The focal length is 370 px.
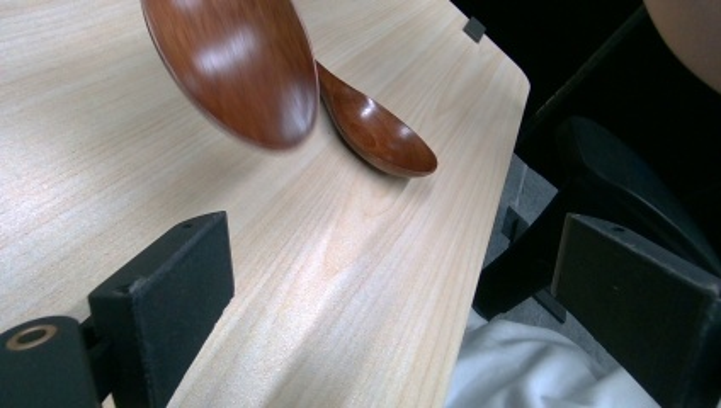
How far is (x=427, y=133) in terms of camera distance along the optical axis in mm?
238

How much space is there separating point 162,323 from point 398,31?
0.283m

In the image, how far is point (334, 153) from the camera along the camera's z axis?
0.184 m

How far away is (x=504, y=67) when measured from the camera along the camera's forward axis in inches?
14.86

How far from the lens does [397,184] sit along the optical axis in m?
0.198

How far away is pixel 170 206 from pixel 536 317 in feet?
4.158

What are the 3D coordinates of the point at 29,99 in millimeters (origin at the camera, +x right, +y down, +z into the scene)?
(-110, -35, 122)

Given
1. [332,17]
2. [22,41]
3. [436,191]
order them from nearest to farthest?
[22,41], [436,191], [332,17]

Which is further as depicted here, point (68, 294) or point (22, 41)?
point (22, 41)

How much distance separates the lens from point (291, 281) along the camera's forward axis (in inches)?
5.46

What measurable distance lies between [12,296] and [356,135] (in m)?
0.139

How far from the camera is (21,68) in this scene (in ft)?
0.412

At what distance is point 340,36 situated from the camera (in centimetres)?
24.2

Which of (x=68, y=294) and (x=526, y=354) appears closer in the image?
(x=68, y=294)

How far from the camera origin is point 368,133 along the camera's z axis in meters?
0.189

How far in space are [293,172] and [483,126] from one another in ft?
0.595

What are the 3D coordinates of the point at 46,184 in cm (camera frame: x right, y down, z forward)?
(-9.6, -0.6, 11.2)

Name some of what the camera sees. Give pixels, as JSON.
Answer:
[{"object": "held spoon", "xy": [230, 70]}]
